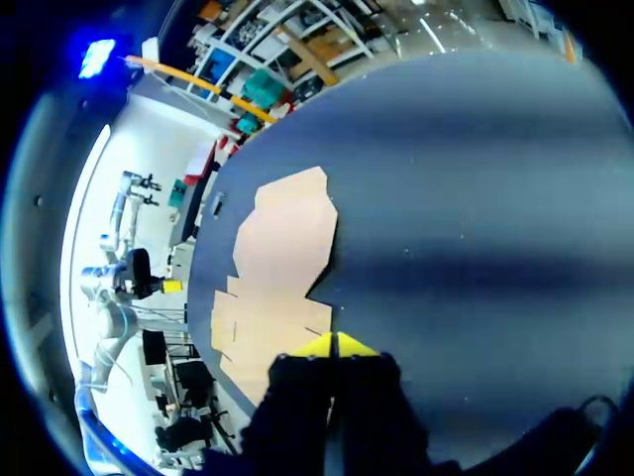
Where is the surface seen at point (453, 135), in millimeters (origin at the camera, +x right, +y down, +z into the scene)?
(130, -128, 167)

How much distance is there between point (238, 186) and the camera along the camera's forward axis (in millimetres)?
505

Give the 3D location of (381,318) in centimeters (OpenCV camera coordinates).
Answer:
(4.7, 6.0, 18.6)

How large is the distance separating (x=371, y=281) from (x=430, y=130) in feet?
0.60

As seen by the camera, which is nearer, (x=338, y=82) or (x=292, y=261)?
(x=292, y=261)

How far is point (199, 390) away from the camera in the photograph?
6.500 ft

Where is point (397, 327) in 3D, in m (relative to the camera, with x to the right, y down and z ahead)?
(0.060, 0.066, 0.174)

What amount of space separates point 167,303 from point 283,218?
3099mm

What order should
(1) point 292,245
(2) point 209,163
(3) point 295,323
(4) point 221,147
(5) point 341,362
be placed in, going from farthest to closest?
(4) point 221,147 → (2) point 209,163 → (1) point 292,245 → (3) point 295,323 → (5) point 341,362

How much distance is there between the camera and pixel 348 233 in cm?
23.2

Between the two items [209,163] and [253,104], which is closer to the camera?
[209,163]

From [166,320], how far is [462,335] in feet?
7.18

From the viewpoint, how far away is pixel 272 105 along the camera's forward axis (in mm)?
2104

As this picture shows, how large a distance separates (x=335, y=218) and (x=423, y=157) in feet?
0.41

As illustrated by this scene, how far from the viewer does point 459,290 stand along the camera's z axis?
14.6 centimetres

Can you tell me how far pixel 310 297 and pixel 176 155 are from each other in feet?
11.80

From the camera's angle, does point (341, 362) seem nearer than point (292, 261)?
Yes

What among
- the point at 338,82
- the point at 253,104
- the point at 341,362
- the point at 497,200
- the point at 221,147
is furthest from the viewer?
the point at 221,147

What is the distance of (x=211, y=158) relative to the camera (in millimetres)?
1149

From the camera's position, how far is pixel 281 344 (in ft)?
0.87

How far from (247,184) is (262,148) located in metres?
0.11

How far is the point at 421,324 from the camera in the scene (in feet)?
0.53

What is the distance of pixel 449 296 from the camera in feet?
0.49
